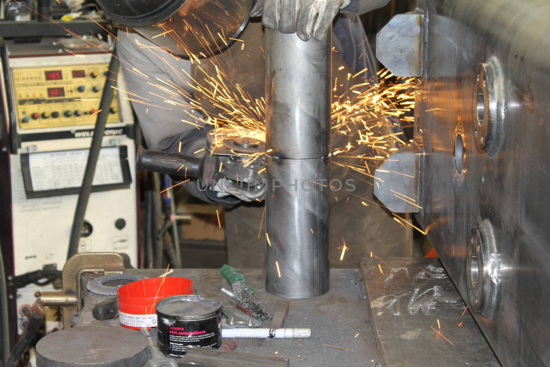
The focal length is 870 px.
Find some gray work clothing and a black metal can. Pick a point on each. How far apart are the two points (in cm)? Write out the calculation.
Gray work clothing: at (251, 77), depth ≈ 188.2 cm
Black metal can: at (188, 323), depth ≈ 128.1 cm
Difference in the image plane ≈ 44.1 cm
Depth difference = 188.2 - 128.1 = 60.1 cm
Total distance = √(difference in the image plane² + depth difference²) = √(44.1² + 60.1²) = 74.5 cm
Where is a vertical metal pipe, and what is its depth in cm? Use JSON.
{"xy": [298, 165], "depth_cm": 144.4}
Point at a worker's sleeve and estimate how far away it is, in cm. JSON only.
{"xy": [164, 104], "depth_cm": 192.8}
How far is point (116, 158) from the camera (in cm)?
248.0
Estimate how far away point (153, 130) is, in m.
1.96
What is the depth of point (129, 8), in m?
1.43
